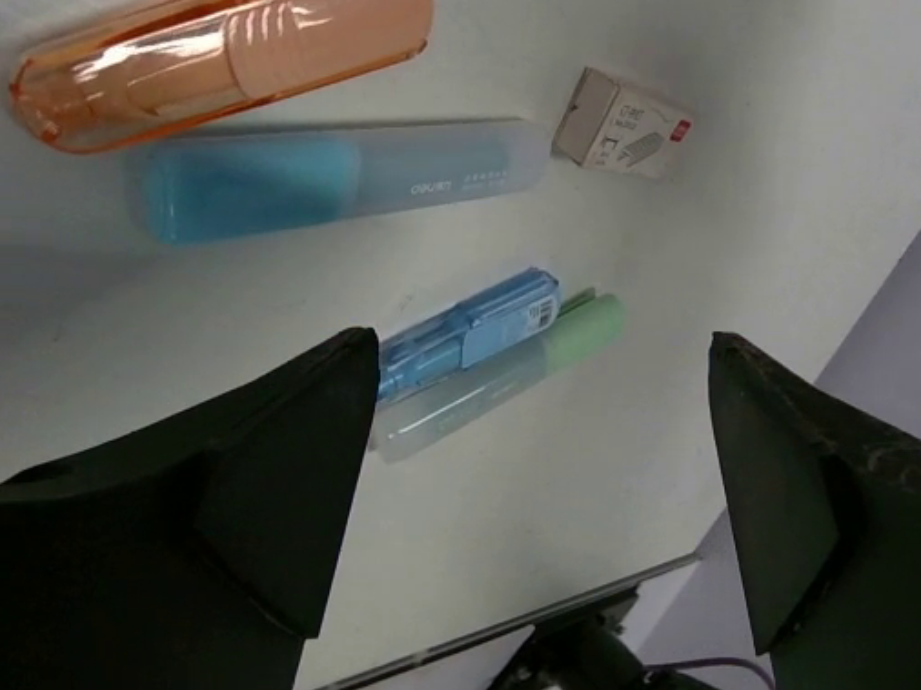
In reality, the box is 2.9 centimetres wide.
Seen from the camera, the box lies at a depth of 24.0 centimetres.
